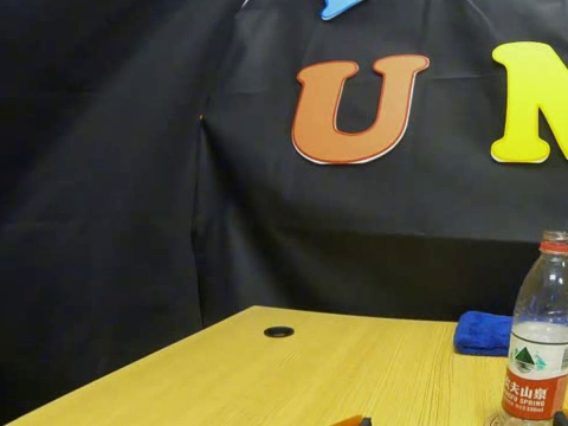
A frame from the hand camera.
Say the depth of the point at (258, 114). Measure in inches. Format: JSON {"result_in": 32.3}
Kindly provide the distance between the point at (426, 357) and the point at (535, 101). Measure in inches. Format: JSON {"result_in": 20.5}
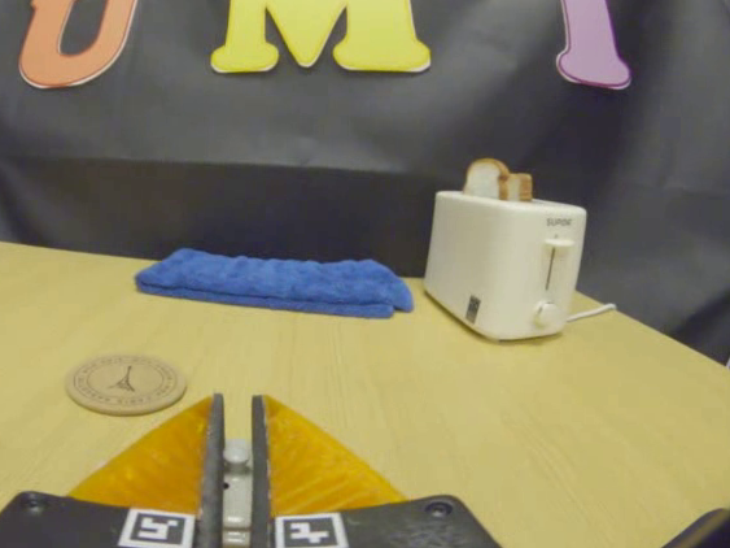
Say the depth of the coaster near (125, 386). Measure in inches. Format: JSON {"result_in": 10.5}
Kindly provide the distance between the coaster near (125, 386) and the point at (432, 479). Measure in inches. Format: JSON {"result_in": 8.9}
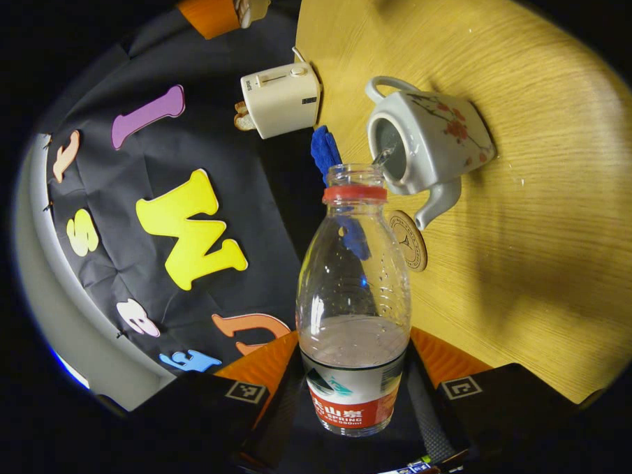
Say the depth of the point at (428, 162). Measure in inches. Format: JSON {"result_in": 3.4}
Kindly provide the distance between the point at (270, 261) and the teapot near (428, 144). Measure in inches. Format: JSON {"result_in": 22.1}
